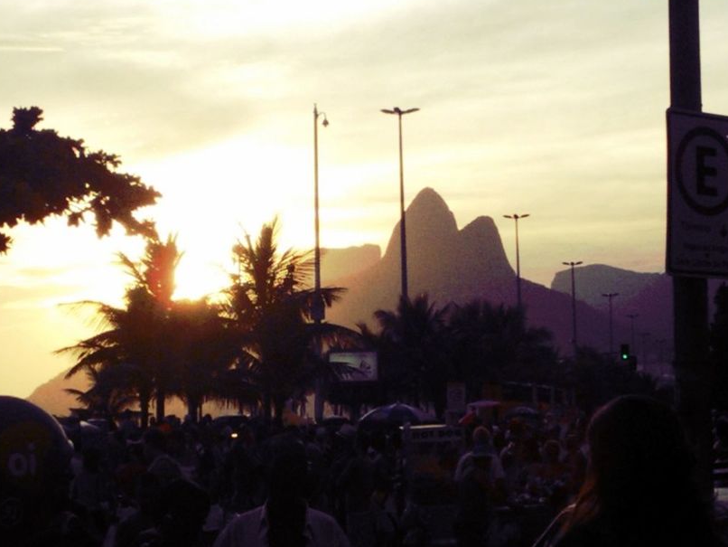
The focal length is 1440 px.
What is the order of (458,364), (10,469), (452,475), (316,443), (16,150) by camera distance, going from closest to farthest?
(10,469) < (16,150) < (452,475) < (316,443) < (458,364)

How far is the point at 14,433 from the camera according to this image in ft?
31.8

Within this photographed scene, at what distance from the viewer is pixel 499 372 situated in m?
73.6

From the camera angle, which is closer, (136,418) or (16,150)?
(16,150)

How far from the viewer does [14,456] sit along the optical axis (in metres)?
9.51

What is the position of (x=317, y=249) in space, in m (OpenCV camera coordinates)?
(-1.66, -0.87, 51.61)

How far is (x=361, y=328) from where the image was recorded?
245ft

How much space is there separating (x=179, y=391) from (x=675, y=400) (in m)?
41.4

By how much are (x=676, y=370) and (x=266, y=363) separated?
132 ft

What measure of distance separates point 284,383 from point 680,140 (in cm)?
4128

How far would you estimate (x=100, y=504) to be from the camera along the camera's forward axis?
1946 centimetres

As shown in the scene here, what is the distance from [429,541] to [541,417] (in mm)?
28272

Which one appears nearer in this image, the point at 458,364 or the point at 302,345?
the point at 302,345

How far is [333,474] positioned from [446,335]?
48.1m

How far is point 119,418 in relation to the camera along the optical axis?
167 feet

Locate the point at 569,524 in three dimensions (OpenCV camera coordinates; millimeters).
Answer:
(543, 664, 3806)

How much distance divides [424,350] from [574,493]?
56.1 meters

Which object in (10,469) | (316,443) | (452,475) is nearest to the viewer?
(10,469)

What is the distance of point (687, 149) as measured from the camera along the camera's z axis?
730cm

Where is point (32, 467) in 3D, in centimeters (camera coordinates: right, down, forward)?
(-221, 129, 958)

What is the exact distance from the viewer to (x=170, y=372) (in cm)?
4799

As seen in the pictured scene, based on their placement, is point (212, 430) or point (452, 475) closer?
point (452, 475)

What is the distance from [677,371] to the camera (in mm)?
7510
